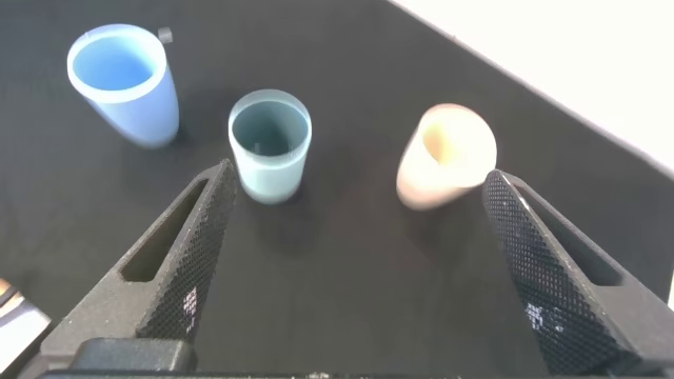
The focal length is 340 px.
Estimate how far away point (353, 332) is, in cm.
34.0
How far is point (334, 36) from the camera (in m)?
0.484
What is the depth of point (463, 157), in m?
0.362
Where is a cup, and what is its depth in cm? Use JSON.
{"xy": [120, 78], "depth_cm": 34.4}
